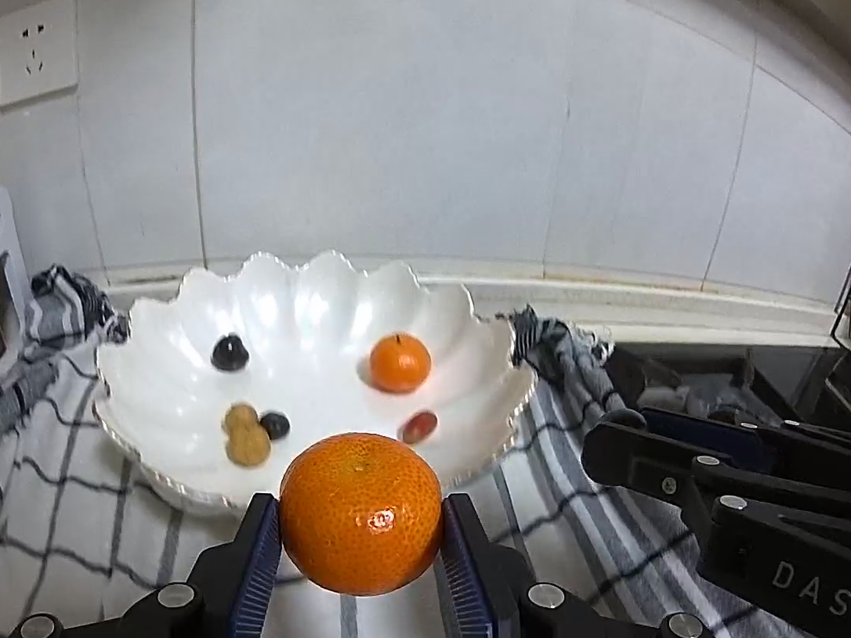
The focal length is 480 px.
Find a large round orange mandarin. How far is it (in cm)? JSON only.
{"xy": [360, 513], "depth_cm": 10.7}
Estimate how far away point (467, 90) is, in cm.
35.5
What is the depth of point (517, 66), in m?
0.342
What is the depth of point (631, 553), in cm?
24.6
